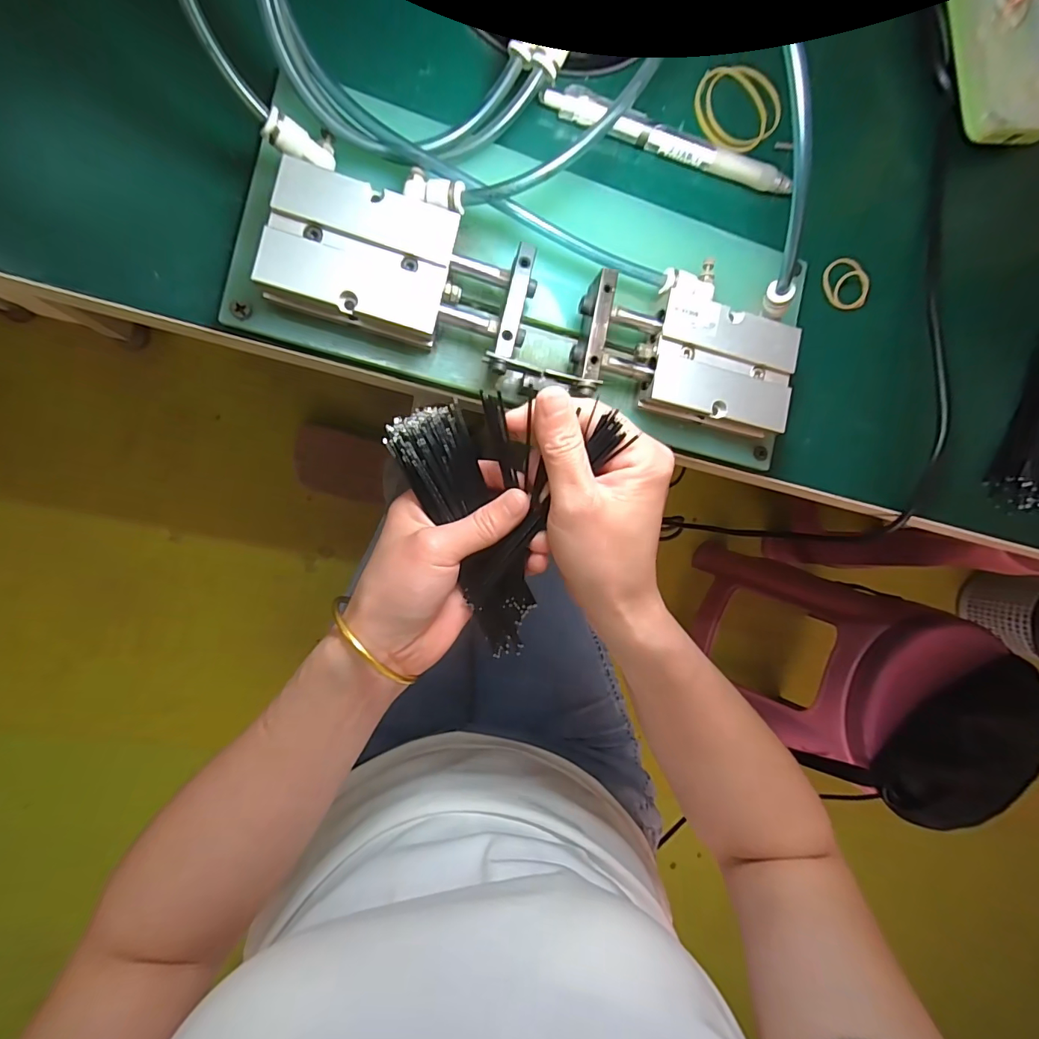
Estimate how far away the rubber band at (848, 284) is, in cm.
27.6
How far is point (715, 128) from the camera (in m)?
0.258
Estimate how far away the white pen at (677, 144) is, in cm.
24.7
